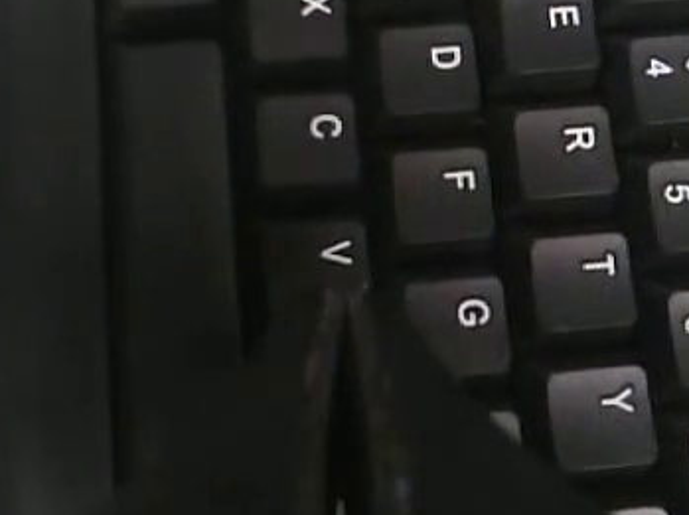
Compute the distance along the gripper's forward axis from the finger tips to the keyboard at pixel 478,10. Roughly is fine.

5 centimeters

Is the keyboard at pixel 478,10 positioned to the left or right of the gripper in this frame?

right

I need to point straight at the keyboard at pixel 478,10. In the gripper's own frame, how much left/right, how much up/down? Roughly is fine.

right: 2 centimeters and up: 4 centimeters

